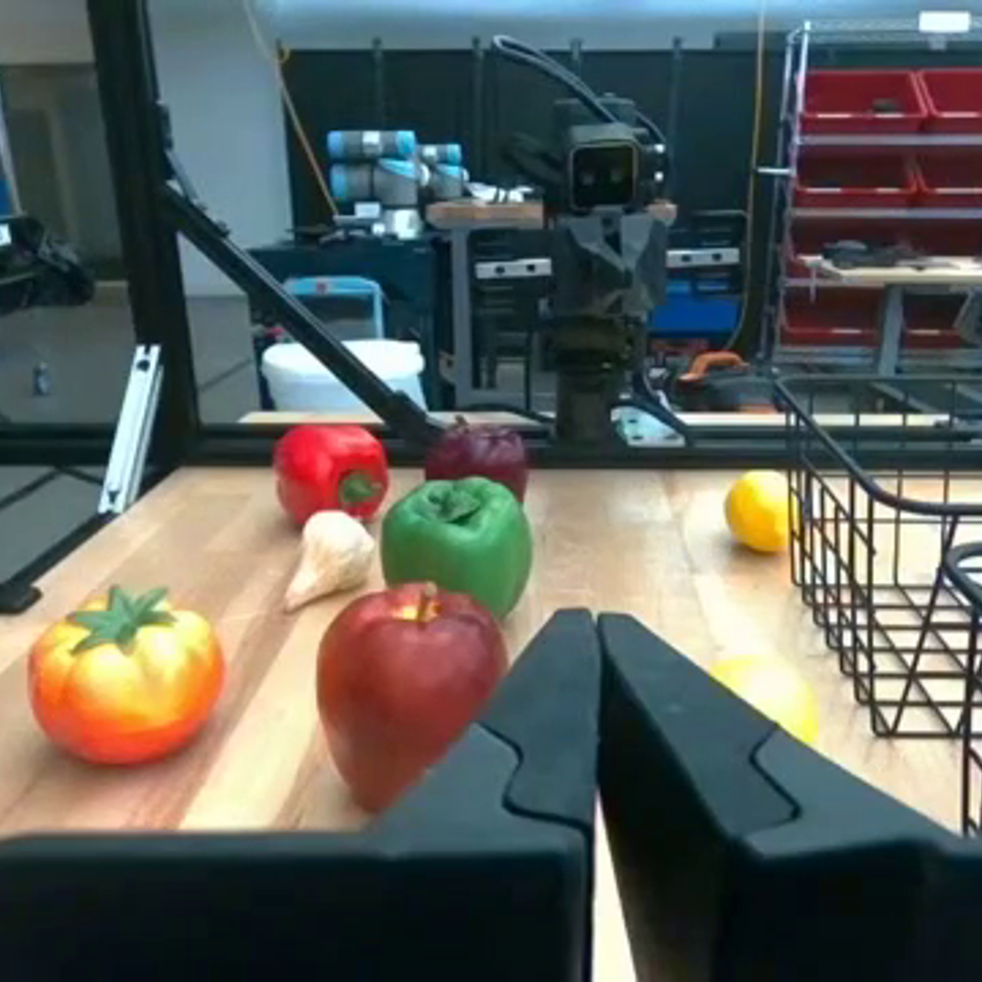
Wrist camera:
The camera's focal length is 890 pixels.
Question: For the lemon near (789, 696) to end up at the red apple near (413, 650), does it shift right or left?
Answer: Left.

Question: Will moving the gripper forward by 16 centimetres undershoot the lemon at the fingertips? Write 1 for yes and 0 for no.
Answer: 1

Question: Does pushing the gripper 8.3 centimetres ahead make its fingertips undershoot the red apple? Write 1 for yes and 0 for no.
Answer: 1

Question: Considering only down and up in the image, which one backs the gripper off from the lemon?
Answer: Up.

